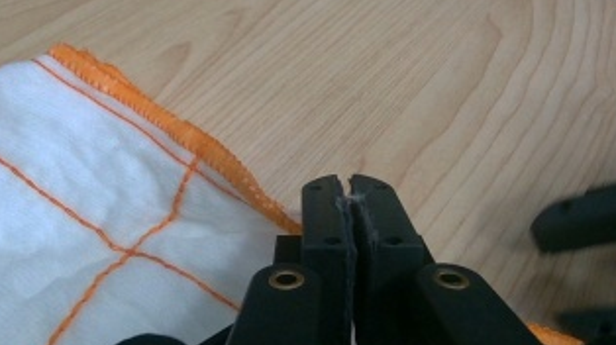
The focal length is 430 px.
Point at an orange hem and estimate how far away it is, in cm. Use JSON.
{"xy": [97, 73], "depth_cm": 14.8}
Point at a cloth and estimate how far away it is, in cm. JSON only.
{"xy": [85, 224], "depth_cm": 12.5}
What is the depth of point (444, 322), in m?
0.06
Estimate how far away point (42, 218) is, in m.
0.12
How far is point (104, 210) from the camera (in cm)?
12.7
